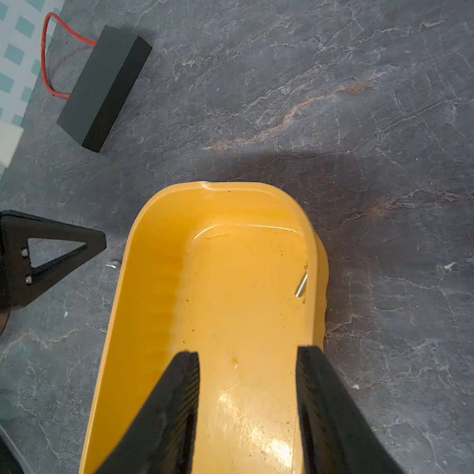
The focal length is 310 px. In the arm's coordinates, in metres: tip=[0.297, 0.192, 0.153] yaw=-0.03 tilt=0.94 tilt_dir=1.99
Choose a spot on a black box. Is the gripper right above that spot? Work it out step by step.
Black box: at (121, 51)
Going straight down, the gripper lands at: (355, 346)
Gap right in the image ≈ -0.272 m
Gap up in the image ≈ 0.339 m
Image right, in the arm's axes = (cos(yaw), sin(yaw)) = (cos(-0.03), sin(-0.03)) = (1.000, -0.030)
Image up, in the arm's axes = (-sin(yaw), cos(yaw)) = (0.030, 1.000)
Move = gap right · image right + gap up · image up = -0.272 · (1.000, -0.030) + 0.339 · (0.030, 1.000) = (-0.262, 0.347) m
Goal = tip + move = (0.297, 0.192) + (-0.262, 0.347) = (0.035, 0.539) m
Distance to move = √((-0.262)² + 0.347²) = 0.435 m
Lined up (within 0.02 m)? 0.435 ≥ 0.02, so no
